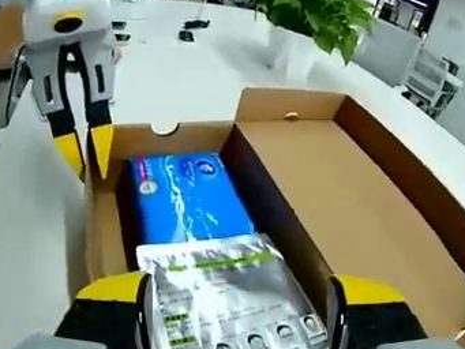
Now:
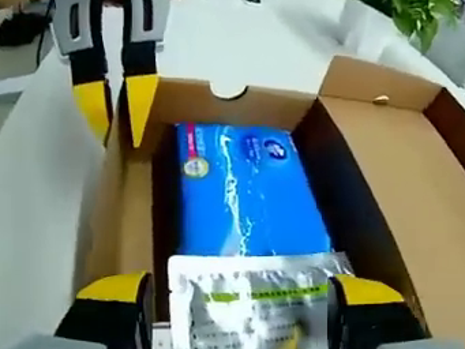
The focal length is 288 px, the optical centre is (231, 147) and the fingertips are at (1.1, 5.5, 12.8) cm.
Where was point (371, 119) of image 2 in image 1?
[284, 133]
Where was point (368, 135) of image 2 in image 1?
[281, 147]
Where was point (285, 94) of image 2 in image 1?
[209, 124]
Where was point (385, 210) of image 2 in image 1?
[290, 199]
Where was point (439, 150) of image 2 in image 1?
[348, 149]
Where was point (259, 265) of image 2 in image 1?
[200, 247]
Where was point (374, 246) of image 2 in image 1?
[287, 228]
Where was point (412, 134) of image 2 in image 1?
[323, 140]
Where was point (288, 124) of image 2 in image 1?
[215, 147]
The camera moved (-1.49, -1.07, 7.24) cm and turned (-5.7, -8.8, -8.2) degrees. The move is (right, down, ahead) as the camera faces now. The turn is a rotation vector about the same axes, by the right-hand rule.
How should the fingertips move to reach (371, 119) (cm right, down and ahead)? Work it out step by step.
In image 1: (284, 133)
Lens distortion: too large to triangulate
Depth by eye ~ 22.4 cm
Right of the camera ~ 12.0 cm
Down from the camera ~ -2.4 cm
Offset = (right, down, depth) - fingertips = (12.0, -2.4, 22.4) - (1.1, 5.5, 12.8) = (10.9, -7.9, 9.6) cm
Between the fingers? no
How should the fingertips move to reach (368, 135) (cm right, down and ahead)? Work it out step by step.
In image 1: (281, 147)
Lens distortion: too large to triangulate
Depth by eye ~ 20.5 cm
Right of the camera ~ 10.7 cm
Down from the camera ~ -0.9 cm
Offset = (right, down, depth) - fingertips = (10.7, -0.9, 20.5) - (1.1, 5.5, 12.8) = (9.6, -6.4, 7.7) cm
Between the fingers? no
